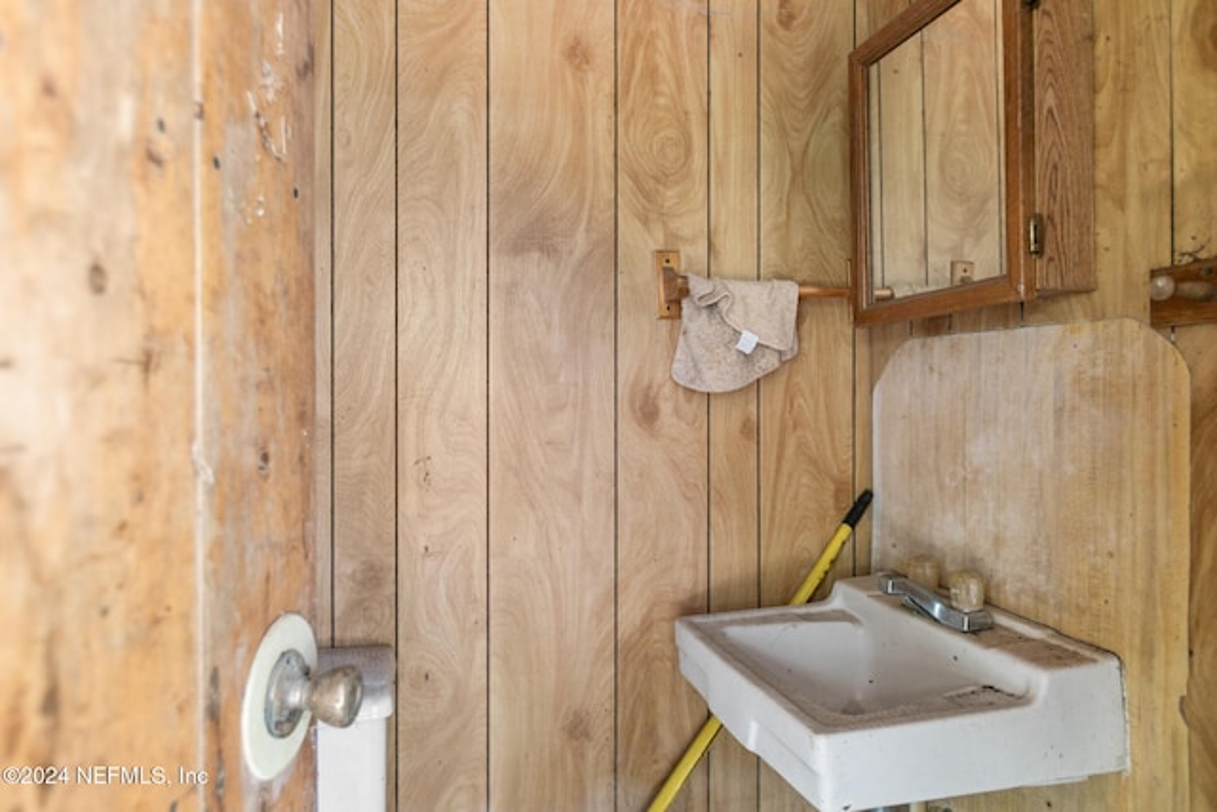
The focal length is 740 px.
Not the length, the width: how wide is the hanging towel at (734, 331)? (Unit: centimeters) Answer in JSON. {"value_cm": 17}
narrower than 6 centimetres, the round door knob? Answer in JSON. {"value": true}
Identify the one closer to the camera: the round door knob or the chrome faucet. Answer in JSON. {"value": "round door knob"}
